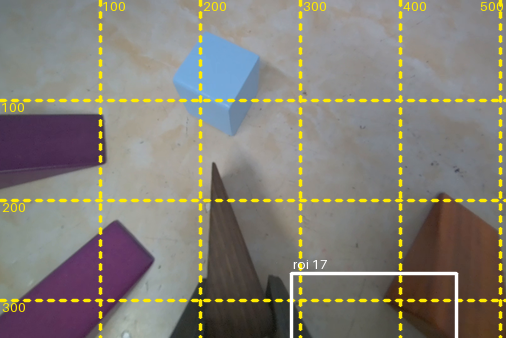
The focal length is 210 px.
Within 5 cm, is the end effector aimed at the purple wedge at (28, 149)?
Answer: no
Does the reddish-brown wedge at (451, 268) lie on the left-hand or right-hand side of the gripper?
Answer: right
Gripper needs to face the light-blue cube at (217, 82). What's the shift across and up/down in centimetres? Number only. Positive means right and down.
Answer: -1, -8
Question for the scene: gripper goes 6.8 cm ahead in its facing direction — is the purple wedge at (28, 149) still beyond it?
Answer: no
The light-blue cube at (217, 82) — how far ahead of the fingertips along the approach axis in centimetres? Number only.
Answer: 4
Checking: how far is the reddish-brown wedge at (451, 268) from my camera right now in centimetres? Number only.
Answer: 8
